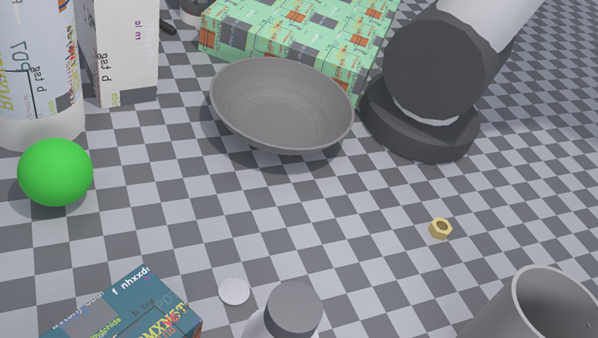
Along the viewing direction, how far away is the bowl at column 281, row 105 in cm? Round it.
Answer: 58
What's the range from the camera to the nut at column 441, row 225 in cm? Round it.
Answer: 50
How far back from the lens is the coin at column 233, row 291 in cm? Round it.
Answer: 40
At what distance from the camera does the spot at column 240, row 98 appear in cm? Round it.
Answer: 56
